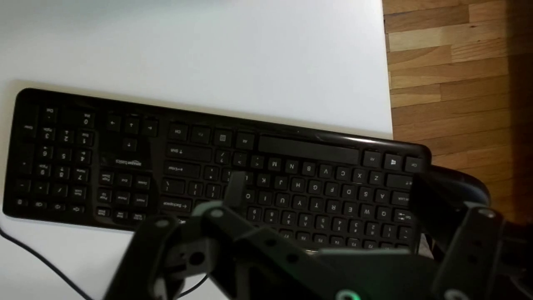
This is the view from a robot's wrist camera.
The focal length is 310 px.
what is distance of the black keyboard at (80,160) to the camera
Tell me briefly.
Approximately 320 millimetres.

